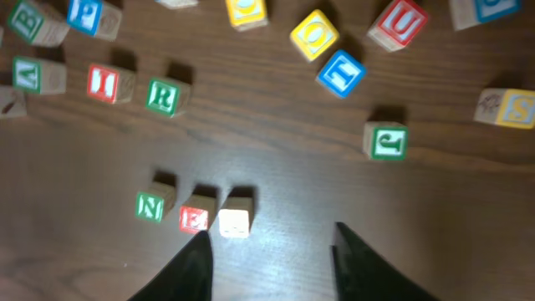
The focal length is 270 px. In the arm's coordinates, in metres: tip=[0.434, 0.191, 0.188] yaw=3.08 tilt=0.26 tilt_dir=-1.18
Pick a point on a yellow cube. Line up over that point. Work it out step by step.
Yellow cube: at (314, 34)
Going straight down, the gripper lands at: (286, 146)
Error right in the image ≈ 0.023 m
Error up in the image ≈ 0.103 m
Image right, in the arm's axes = (cos(yaw), sin(yaw)) = (cos(3.08), sin(3.08)) = (-0.998, 0.062)
Image up, in the arm's axes = (-sin(yaw), cos(yaw)) = (-0.062, -0.998)
Move = error right × image right + error up × image up = 0.023 × (-0.998, 0.062) + 0.103 × (-0.062, -0.998) = (-0.029, -0.101) m
Target = tip + move = (0.434, 0.191) + (-0.029, -0.101) = (0.405, 0.090) m
Length of the move = √((-0.029)² + (-0.101)²) = 0.105 m
Lined up already (within 0.02 m)? 0.105 ≥ 0.02, so no
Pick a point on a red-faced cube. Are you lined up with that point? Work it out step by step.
Red-faced cube: at (399, 23)
Going straight down, the gripper lands at: (286, 146)
Error right in the image ≈ 0.090 m
Error up in the image ≈ 0.111 m
Image right, in the arm's axes = (cos(yaw), sin(yaw)) = (cos(3.08), sin(3.08)) = (-0.998, 0.062)
Image up, in the arm's axes = (-sin(yaw), cos(yaw)) = (-0.062, -0.998)
Move = error right × image right + error up × image up = 0.090 × (-0.998, 0.062) + 0.111 × (-0.062, -0.998) = (-0.097, -0.105) m
Target = tip + move = (0.434, 0.191) + (-0.097, -0.105) = (0.337, 0.086) m
Length of the move = √((-0.097)² + (-0.105)²) = 0.143 m
Lined up (within 0.02 m)? 0.143 ≥ 0.02, so no
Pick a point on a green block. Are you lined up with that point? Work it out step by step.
Green block: at (27, 67)
Going straight down, the gripper lands at: (286, 146)
Error right in the image ≈ -0.254 m
Error up in the image ≈ 0.077 m
Image right, in the arm's axes = (cos(yaw), sin(yaw)) = (cos(3.08), sin(3.08)) = (-0.998, 0.062)
Image up, in the arm's axes = (-sin(yaw), cos(yaw)) = (-0.062, -0.998)
Move = error right × image right + error up × image up = -0.254 × (-0.998, 0.062) + 0.077 × (-0.062, -0.998) = (0.249, -0.093) m
Target = tip + move = (0.434, 0.191) + (0.249, -0.093) = (0.683, 0.098) m
Length of the move = √(0.249² + (-0.093)²) = 0.266 m
Lined up (within 0.02 m)? 0.266 ≥ 0.02, so no
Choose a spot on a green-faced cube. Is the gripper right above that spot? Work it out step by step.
Green-faced cube: at (385, 141)
Going straight down, the gripper lands at: (286, 146)
Error right in the image ≈ 0.089 m
Error up in the image ≈ 0.013 m
Image right, in the arm's axes = (cos(yaw), sin(yaw)) = (cos(3.08), sin(3.08)) = (-0.998, 0.062)
Image up, in the arm's axes = (-sin(yaw), cos(yaw)) = (-0.062, -0.998)
Move = error right × image right + error up × image up = 0.089 × (-0.998, 0.062) + 0.013 × (-0.062, -0.998) = (-0.090, -0.007) m
Target = tip + move = (0.434, 0.191) + (-0.090, -0.007) = (0.344, 0.184) m
Length of the move = √((-0.090)² + (-0.007)²) = 0.090 m
Lined up (within 0.02 m)? 0.090 ≥ 0.02, so no
